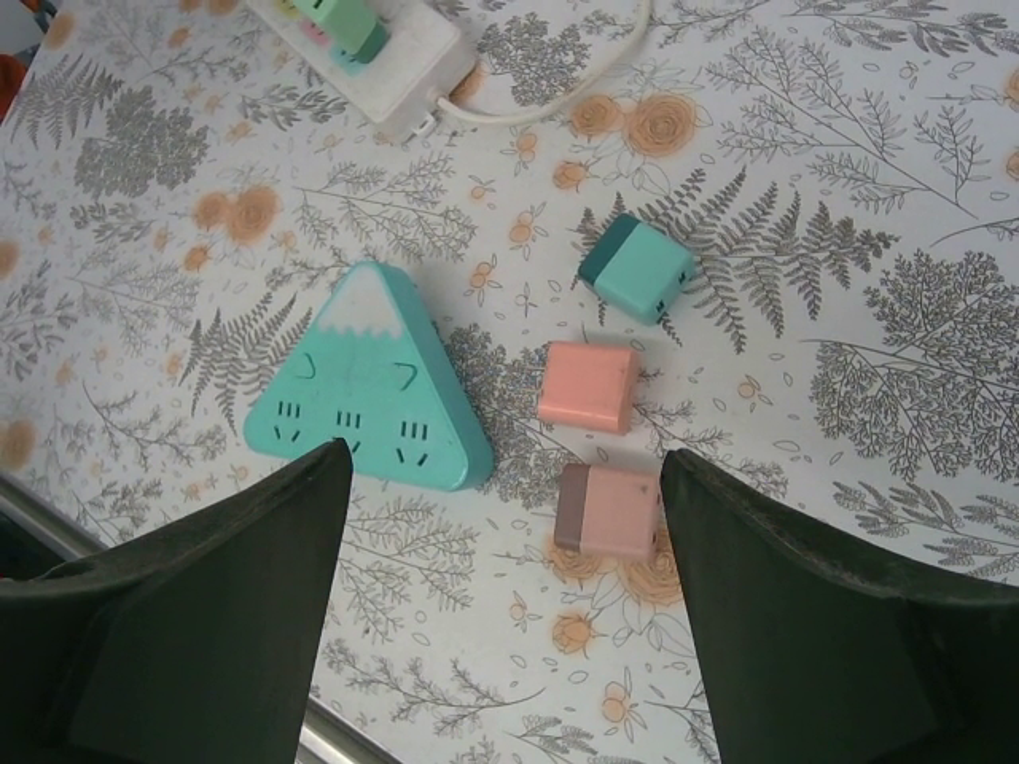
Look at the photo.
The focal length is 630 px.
Suppose the long white power strip is to be moved into the teal plug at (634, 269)'s column of the photo. Is the needed shift toward the right? Yes
If the long white power strip and the teal plug swapped places, which way would the long white power strip have to move across the image, right or left? Right
